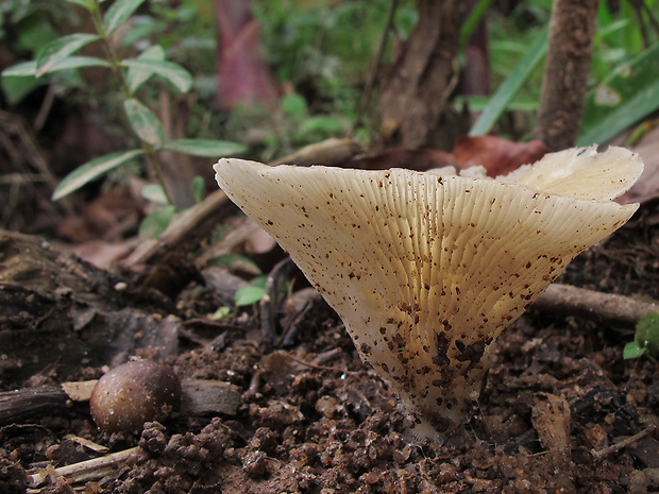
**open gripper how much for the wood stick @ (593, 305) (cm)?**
0.7 centimeters

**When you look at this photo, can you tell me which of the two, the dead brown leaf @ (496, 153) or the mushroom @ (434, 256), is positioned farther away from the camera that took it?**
the dead brown leaf

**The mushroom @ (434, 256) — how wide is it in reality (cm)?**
7.3 centimeters

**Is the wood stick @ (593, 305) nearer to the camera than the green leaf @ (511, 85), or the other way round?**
the wood stick

